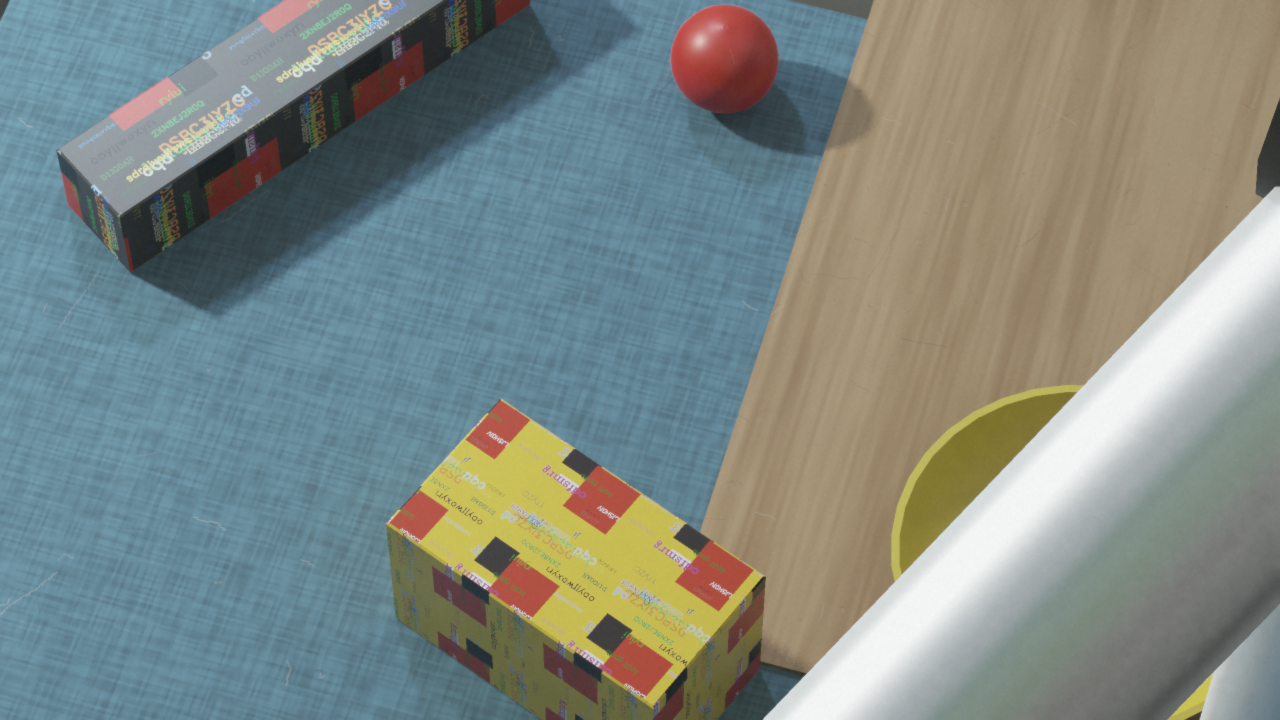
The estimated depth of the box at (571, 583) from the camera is 1.4 meters.
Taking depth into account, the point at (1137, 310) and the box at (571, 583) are 0.3 meters apart.
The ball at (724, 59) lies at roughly 1.6 meters from the camera.
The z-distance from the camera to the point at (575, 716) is 1.4 meters.
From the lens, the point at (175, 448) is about 1.5 meters away.
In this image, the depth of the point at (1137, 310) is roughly 1.6 meters.
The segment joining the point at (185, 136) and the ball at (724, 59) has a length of 0.2 meters.
